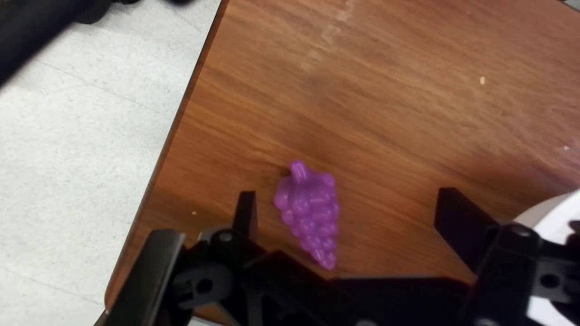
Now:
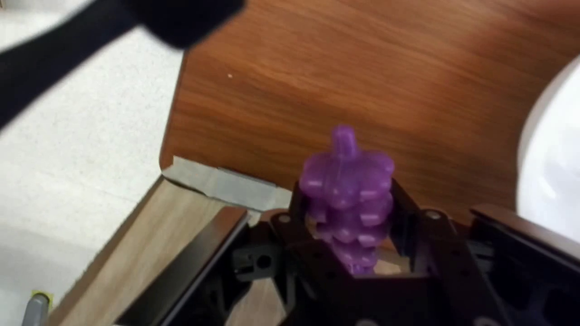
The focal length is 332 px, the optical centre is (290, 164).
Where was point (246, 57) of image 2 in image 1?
[209, 195]
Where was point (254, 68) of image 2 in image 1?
[216, 205]
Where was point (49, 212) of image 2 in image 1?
out of view
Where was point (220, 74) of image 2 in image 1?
[181, 210]
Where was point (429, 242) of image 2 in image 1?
on the gripper
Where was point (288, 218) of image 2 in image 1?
on the gripper
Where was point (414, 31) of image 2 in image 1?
[367, 181]
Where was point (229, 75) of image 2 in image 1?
[190, 211]
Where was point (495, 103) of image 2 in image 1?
[440, 246]
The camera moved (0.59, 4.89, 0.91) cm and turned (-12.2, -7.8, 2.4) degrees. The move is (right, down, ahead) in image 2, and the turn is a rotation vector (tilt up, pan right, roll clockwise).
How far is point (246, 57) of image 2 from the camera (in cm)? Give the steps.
Same point in image 1: (209, 195)
Lens distortion: small
With the camera's turn undone = (209, 195) rotated by (12.2, 7.8, -2.4) degrees = (256, 126)
Parallax in y = 126 − 57 = 69 px
Pixels from centre = 126 − 164 = -38 px
Depth = (focal length × move down − pixels from centre × move ahead) / parallax = (332 × 4.89 − (-38) × 0.91) / 69 = (1623.48 − (-34.58)) / 69 = 1658.06 / 69 = 24.0 cm
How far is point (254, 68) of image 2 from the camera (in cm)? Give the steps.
Same point in image 1: (216, 205)
Lens distortion: small
With the camera's turn undone = (216, 205) rotated by (12.2, 7.8, -2.4) degrees = (263, 136)
Parallax in y = 136 − 68 = 68 px
Pixels from centre = 136 − 164 = -28 px
Depth = (focal length × move down − pixels from centre × move ahead) / parallax = (332 × 4.89 − (-28) × 0.91) / 68 = (1623.48 − (-25.48)) / 68 = 1648.96 / 68 = 24.2 cm
